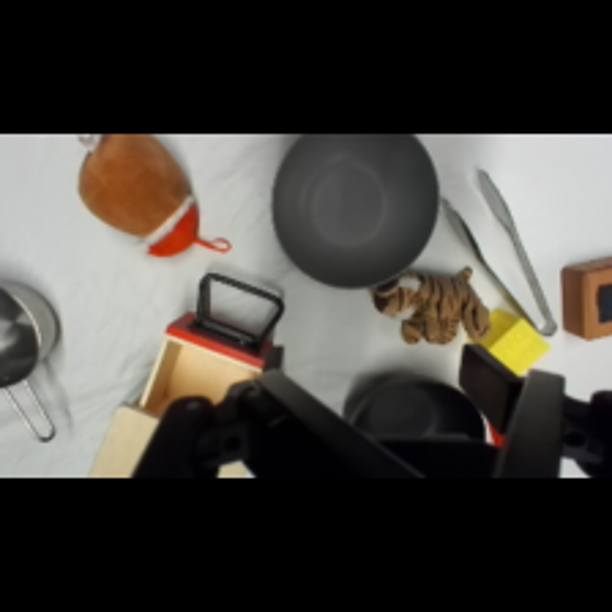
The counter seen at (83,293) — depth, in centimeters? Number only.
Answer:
42.2
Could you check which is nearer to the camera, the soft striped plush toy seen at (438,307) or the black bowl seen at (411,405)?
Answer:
soft striped plush toy
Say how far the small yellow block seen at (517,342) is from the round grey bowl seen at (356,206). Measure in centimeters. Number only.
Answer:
27.1
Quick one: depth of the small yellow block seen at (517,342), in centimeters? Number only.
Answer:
42.5
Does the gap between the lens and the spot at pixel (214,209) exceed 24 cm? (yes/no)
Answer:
Yes
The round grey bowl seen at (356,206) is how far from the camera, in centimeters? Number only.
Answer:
40.7
